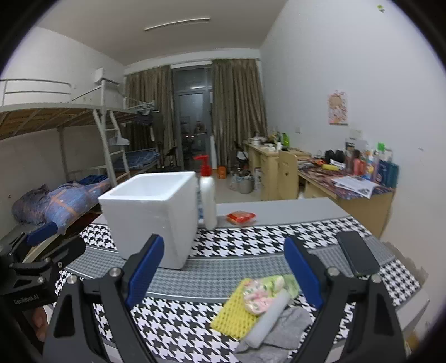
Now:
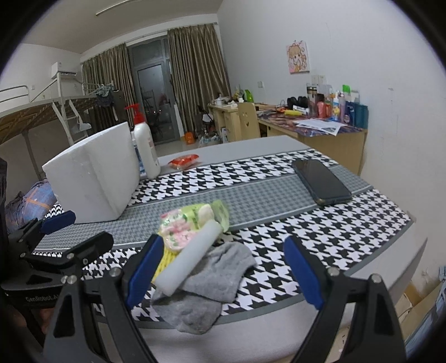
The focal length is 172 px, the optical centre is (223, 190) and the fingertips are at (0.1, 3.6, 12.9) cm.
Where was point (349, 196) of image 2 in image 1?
[377, 268]
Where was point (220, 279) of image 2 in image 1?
[289, 334]
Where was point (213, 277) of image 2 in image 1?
[284, 333]
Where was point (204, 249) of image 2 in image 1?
[279, 313]
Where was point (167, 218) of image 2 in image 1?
[250, 287]
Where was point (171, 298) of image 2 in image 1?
[253, 349]
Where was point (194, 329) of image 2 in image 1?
out of view
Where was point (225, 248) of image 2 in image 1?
[291, 311]
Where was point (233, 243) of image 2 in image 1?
[296, 307]
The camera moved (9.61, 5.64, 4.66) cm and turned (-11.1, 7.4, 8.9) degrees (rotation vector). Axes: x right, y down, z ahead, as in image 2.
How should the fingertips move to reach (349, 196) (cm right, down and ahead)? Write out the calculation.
In image 1: (377, 268)
Lens distortion: too large to triangulate
Depth by eye ≈ 23.2 cm
Right of the camera ≈ 21.3 cm
Down from the camera ≈ 1.0 cm
From the fingertips = (right, down, depth) - fingertips = (21.3, 1.0, 23.2) - (0.1, 3.6, 12.9) = (21.2, -2.6, 10.3) cm
Between the fingers? no
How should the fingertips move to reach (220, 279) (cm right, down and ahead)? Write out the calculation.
In image 1: (289, 334)
Lens distortion: too large to triangulate
Depth by eye ≈ 15.7 cm
Right of the camera ≈ -0.3 cm
Down from the camera ≈ 9.0 cm
From the fingertips = (right, down, depth) - fingertips = (-0.3, 9.0, 15.7) - (0.1, 3.6, 12.9) = (-0.4, 5.4, 2.8) cm
Between the fingers? no
